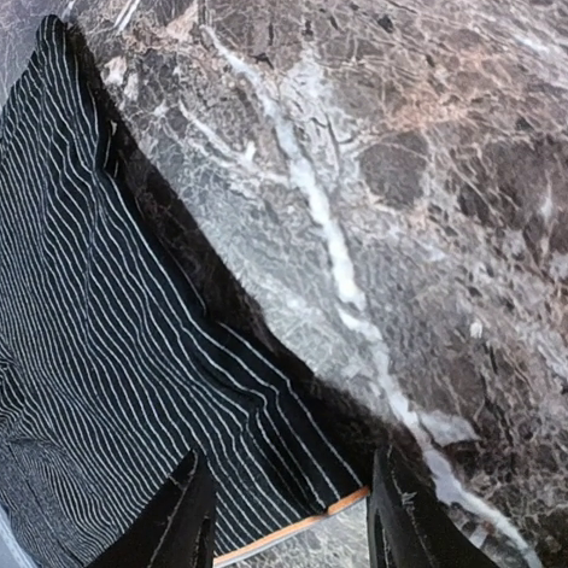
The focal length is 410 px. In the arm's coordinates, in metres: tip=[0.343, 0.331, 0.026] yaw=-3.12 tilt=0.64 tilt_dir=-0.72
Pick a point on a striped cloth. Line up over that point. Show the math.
Striped cloth: pixel (89, 362)
Going straight down, the gripper lands at: (303, 476)
Error right in the image: about -0.093 m
Error up in the image: about 0.019 m
Image right, in the arm's axes = (cos(yaw), sin(yaw)) = (cos(-3.12), sin(-3.12)) = (-1.000, -0.022)
Image up, in the arm's axes = (-sin(yaw), cos(yaw)) = (0.022, -1.000)
Move = error right * image right + error up * image up = -0.093 * (-1.000, -0.022) + 0.019 * (0.022, -1.000) = (0.093, -0.017) m
Goal = tip + move = (0.343, 0.331) + (0.093, -0.017) = (0.436, 0.314) m
Distance to move = sqrt(0.093^2 + (-0.017)^2) = 0.095 m
Lined up before the move (within 0.02 m)? 0.095 >= 0.02, so no
